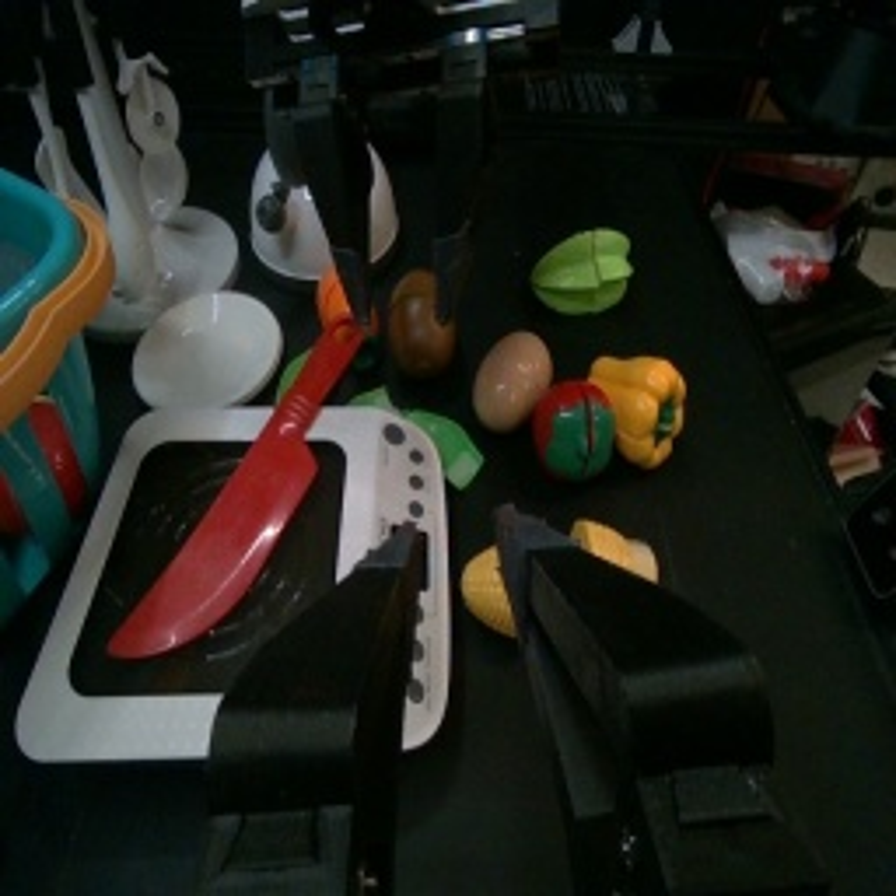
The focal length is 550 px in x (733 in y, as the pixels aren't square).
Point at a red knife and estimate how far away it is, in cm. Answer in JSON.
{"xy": [218, 561], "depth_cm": 27.5}
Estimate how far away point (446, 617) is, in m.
0.281
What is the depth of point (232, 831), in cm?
6.8
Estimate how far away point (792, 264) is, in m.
0.550
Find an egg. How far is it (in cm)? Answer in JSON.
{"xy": [421, 344], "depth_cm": 39.0}
